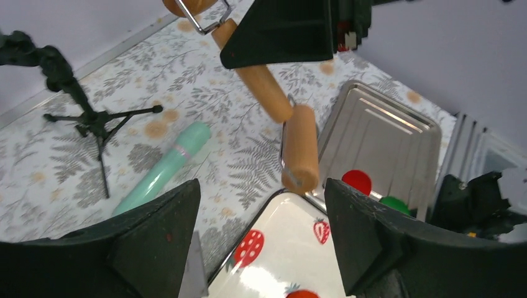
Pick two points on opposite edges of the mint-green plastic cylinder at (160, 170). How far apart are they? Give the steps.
Real span ≈ 3.3 cm
Edge pixels: (154, 165), (169, 179)
Apparent span = √((169 − 154)² + (179 − 165)²) = 21 px
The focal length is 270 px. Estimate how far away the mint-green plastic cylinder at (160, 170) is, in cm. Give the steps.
Depth = focal length × real span / apparent span = 270 × 3.3 / 21 = 42.4 cm
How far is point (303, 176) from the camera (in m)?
0.209
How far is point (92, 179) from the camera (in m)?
0.434
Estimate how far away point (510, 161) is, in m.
0.649
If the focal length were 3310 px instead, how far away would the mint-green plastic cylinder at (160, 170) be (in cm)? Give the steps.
Depth = focal length × real span / apparent span = 3310 × 3.3 / 21 = 520.1 cm
